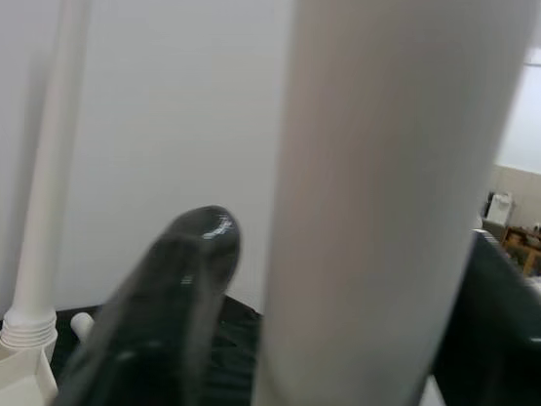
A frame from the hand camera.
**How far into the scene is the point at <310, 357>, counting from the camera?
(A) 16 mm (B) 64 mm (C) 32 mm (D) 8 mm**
(B)

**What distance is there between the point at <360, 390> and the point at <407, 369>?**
8 mm

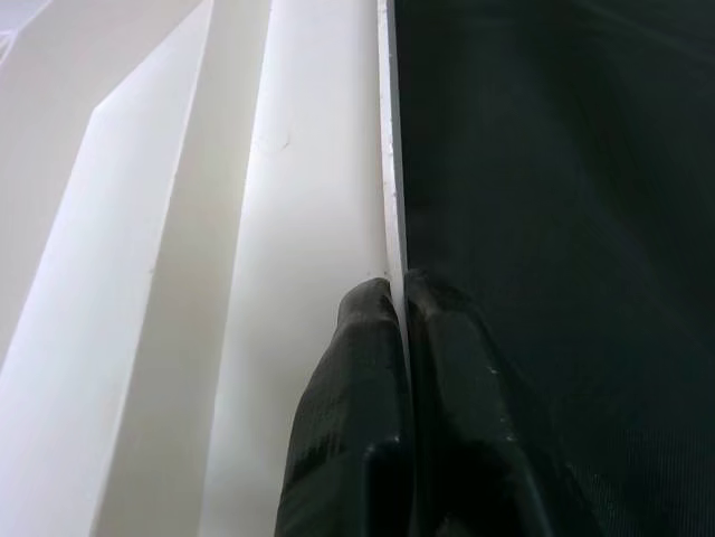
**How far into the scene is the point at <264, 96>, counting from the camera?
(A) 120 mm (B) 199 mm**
(B)

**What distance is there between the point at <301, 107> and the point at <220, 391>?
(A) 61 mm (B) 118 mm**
(B)

